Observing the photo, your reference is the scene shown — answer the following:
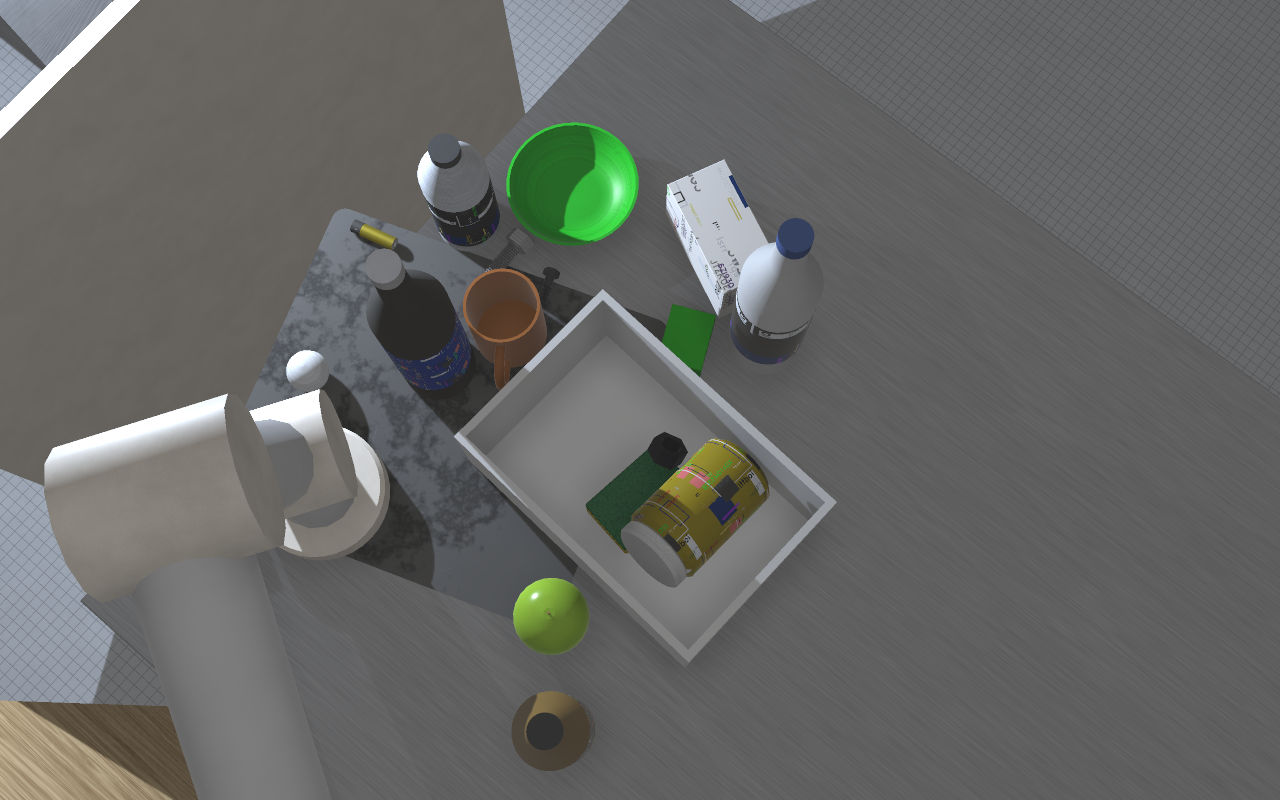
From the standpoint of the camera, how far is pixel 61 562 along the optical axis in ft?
7.119

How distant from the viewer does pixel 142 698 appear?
83.31 inches

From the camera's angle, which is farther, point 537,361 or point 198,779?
point 537,361

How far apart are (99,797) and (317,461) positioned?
0.467 metres

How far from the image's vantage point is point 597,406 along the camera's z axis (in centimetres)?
134.3

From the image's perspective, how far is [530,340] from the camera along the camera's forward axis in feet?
4.259

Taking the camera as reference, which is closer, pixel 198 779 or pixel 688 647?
pixel 198 779

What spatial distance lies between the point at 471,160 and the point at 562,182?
0.558ft

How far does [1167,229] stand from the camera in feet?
7.558

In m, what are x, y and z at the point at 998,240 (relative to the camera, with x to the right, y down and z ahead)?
(0.382, -0.170, 1.388)

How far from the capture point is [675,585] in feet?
3.980

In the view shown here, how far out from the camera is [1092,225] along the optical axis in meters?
2.306

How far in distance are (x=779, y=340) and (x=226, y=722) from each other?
0.633 metres

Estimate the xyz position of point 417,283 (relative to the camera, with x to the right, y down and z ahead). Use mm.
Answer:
(-194, -101, 1134)

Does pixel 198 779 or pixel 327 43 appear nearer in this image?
pixel 198 779

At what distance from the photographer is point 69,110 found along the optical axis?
131.7 centimetres

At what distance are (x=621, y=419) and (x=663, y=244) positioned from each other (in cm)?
19.7
